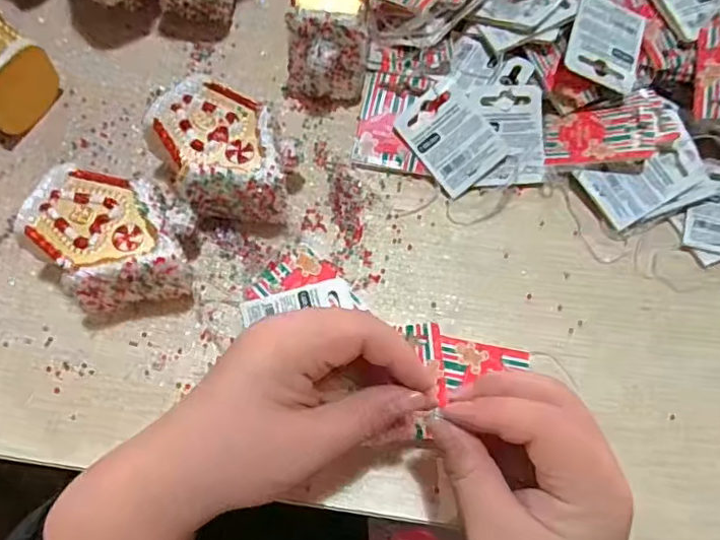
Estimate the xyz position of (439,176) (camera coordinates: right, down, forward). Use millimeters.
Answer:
(47, -56, 345)

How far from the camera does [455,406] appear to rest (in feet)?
0.76

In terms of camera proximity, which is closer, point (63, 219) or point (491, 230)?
point (63, 219)

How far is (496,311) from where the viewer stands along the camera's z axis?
1.049ft

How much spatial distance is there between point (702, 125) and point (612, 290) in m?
0.12

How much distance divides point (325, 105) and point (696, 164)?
0.23m

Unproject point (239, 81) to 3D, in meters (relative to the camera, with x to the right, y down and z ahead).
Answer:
(-0.080, -0.123, 0.376)

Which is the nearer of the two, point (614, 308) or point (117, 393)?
point (117, 393)

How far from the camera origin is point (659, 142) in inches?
13.30

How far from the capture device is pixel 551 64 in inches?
14.43

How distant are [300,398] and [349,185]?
0.16m

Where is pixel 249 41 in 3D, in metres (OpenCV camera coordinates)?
(-0.076, -0.156, 0.391)

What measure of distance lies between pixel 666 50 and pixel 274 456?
339 mm

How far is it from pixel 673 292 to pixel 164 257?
0.921 feet

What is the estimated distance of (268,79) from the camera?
0.38 m

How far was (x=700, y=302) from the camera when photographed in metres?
0.33

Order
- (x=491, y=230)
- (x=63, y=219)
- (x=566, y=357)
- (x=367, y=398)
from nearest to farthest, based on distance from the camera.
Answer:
(x=367, y=398), (x=63, y=219), (x=566, y=357), (x=491, y=230)

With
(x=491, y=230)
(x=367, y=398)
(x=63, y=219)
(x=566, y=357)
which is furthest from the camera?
(x=491, y=230)

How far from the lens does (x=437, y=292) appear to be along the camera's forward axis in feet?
1.05

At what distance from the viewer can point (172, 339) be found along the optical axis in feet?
0.98

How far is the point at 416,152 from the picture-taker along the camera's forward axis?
0.35m

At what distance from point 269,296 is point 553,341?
157 millimetres

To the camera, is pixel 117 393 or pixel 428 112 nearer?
pixel 117 393
